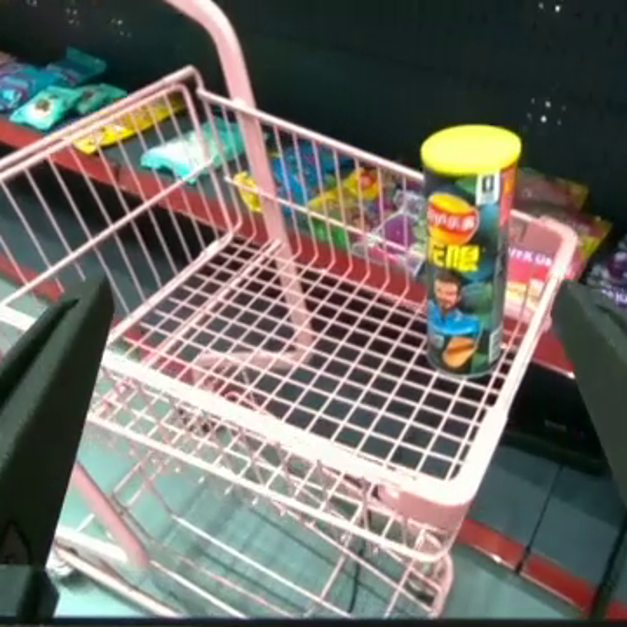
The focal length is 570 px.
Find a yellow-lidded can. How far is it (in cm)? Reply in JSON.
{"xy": [471, 154], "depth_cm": 39.4}
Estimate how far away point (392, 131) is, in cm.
97.9
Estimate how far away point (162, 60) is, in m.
1.172
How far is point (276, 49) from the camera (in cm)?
100.6
